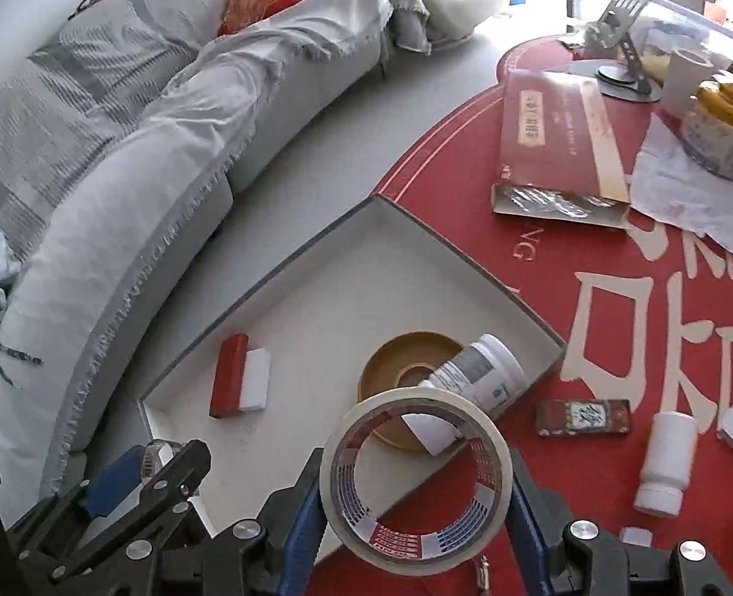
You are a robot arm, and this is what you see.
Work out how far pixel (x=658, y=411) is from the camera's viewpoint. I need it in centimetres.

19.1 centimetres.

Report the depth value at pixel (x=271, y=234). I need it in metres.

Maybe 1.063 metres.

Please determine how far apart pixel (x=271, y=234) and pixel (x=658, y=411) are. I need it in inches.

I'd say 40.3 inches.

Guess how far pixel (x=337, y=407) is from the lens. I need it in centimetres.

The depth is 25.9 centimetres.

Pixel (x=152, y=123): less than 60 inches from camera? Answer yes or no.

yes

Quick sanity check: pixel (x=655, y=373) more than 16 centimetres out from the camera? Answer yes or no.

yes

